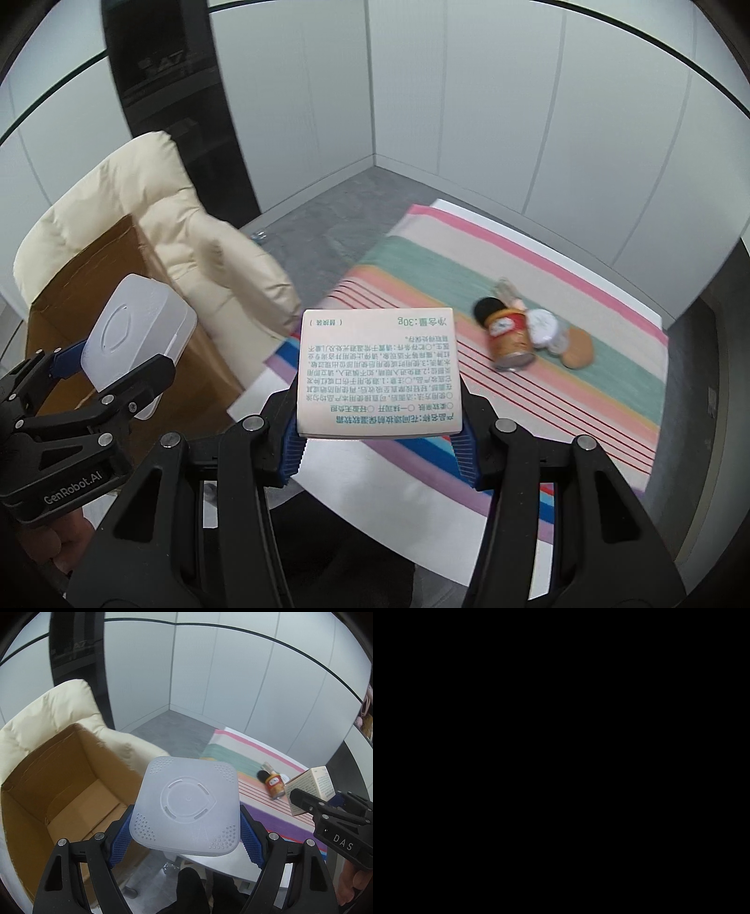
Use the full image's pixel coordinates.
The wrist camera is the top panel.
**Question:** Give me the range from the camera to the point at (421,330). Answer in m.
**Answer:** 0.090 m.

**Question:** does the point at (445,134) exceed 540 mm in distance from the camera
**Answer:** Yes.

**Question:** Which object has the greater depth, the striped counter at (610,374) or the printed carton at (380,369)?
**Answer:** The striped counter.

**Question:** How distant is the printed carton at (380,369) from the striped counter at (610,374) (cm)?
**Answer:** 42.7 cm.

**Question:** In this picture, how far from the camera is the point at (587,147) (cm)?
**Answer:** 72.8 cm.

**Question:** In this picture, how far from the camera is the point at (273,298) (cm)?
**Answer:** 38.3 cm.

